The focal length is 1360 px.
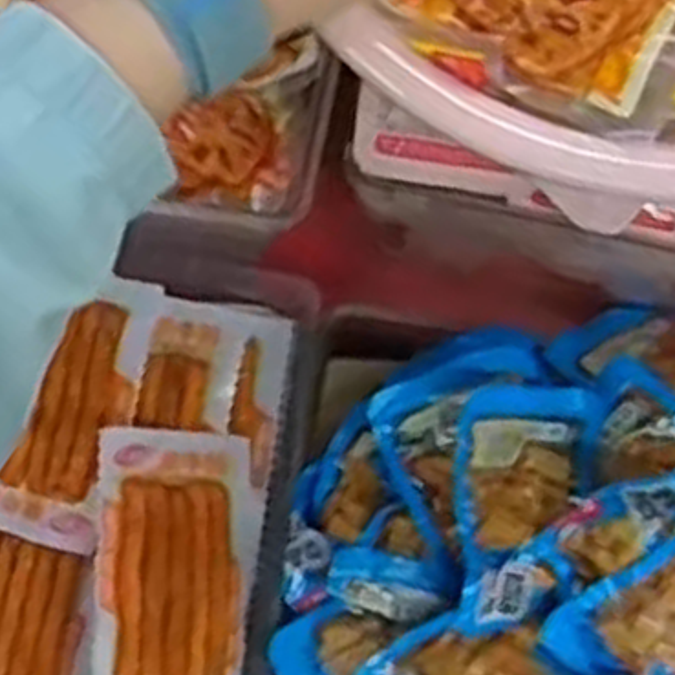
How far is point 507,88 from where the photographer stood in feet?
1.462

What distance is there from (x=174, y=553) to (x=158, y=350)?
0.289 feet

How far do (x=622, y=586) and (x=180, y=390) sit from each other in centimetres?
20.0

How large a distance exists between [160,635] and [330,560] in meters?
0.077

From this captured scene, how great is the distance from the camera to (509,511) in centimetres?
54.9

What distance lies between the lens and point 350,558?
571mm

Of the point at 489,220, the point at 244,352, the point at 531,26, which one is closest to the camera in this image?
the point at 531,26

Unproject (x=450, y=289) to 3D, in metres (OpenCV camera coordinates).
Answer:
(0.054, -0.023, 0.658)

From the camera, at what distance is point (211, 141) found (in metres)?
0.550

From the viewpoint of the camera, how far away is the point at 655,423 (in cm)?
57.6

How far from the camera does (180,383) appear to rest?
23.32 inches

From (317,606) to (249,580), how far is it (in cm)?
3.3

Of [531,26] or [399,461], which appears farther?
[399,461]

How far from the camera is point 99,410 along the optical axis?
58.2cm

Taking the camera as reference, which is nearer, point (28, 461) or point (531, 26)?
point (531, 26)

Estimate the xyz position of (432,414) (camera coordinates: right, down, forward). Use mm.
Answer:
(39, 31, 565)

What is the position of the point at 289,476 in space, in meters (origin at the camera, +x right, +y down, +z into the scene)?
(-0.021, 0.061, 0.598)

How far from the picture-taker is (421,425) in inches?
22.23

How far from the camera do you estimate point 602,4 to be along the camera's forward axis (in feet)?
1.412

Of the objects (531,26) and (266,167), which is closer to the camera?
(531,26)

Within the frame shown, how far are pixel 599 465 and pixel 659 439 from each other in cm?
2.8

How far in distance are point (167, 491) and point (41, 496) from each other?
5.5cm

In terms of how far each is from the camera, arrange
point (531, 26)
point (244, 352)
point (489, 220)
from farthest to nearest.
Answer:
point (244, 352), point (489, 220), point (531, 26)
